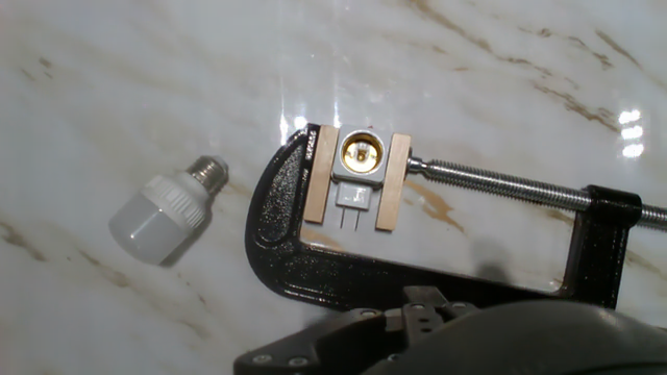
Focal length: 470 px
| the light bulb maximum length | 0.097 metres |
| required jaw opening for the light bulb | 0.046 metres |
| distance between the light bulb at (167, 208) and the black C-clamp at (302, 259) | 0.107 metres |
| camera range to the light bulb | 0.332 metres |
